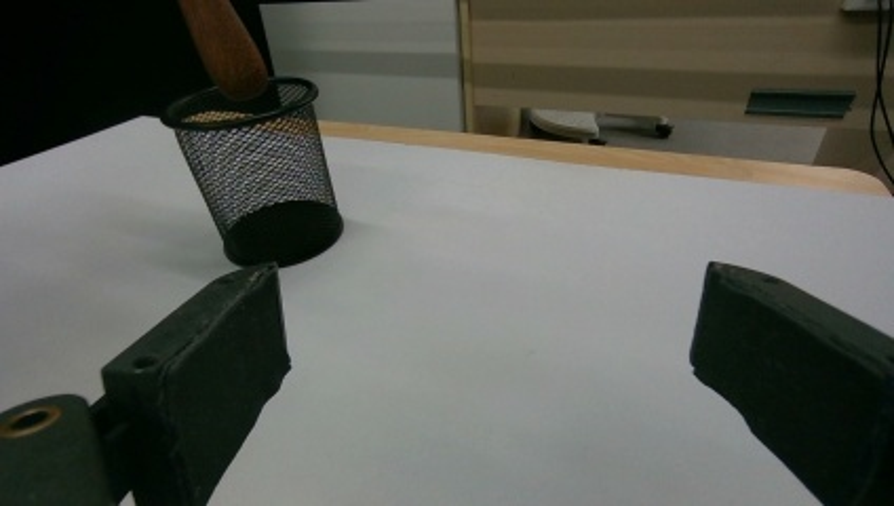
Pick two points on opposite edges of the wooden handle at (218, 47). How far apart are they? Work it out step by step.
Physical size ≈ 2.6 cm
Opposite edges: (201, 56), (247, 33)
Size in pixels = √((247 − 201)² + (56 − 33)²) = 51 px
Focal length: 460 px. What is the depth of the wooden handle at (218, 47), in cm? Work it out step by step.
Distance from the camera = focal length × physical size ÷ size in pixels = 460 × 2.6 ÷ 51 = 23.5 cm
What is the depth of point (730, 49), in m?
1.149
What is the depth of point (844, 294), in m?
0.238
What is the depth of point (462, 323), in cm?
24.1
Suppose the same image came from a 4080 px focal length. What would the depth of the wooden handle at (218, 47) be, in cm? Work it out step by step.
Distance from the camera = focal length × physical size ÷ size in pixels = 4080 × 2.6 ÷ 51 = 208.0 cm
